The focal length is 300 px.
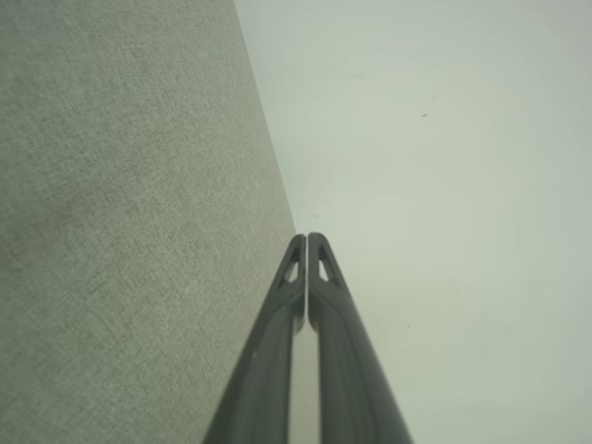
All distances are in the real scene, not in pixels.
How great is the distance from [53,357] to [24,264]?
0.045 meters

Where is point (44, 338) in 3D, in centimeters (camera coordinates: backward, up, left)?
(-12.8, -5.2, 11.2)

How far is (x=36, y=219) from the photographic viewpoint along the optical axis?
131 millimetres

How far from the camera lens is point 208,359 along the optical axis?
229 mm

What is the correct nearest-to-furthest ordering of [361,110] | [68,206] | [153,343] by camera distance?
[68,206] → [153,343] → [361,110]

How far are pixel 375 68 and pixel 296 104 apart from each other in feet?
0.454

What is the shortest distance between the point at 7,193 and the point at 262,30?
48.3 centimetres

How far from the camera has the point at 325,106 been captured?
0.501m

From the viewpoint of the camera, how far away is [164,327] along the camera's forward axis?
0.193 meters

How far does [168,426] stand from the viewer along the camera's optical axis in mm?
187

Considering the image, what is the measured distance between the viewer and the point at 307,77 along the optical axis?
20.04 inches

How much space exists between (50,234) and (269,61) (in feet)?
1.547

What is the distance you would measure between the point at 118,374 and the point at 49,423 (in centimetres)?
3.7

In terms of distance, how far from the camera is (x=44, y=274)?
13.1 centimetres

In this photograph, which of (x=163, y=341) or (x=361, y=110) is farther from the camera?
(x=361, y=110)

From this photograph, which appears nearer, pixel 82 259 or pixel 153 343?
pixel 82 259

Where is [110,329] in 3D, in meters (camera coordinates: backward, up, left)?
(-0.158, -0.058, 0.101)

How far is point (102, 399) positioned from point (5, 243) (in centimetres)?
9.1

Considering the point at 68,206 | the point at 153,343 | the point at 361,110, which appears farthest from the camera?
the point at 361,110

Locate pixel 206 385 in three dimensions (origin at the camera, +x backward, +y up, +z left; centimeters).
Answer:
(-22.6, -12.7, 7.0)

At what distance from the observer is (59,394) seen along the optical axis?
0.130 meters

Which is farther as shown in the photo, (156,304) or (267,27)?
(267,27)

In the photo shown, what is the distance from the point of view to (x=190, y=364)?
21.1 centimetres
